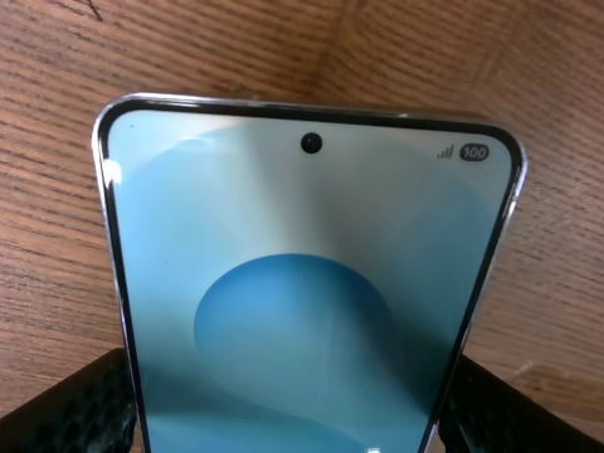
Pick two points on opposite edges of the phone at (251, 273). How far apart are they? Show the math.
Actual size ≈ 7.0 cm
Edge pixels: (115, 273), (488, 273)
Size in pixels = 488 - 115 = 373 px
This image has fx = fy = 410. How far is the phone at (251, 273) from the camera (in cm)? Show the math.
Depth = focal length · actual size / size in pixels = 410 · 7.0 / 373 = 7.7 cm
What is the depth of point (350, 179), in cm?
6.8
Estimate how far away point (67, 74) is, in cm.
8.6
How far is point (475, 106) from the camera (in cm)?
9.9
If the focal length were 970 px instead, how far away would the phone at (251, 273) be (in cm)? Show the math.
Depth = focal length · actual size / size in pixels = 970 · 7.0 / 373 = 18.2 cm
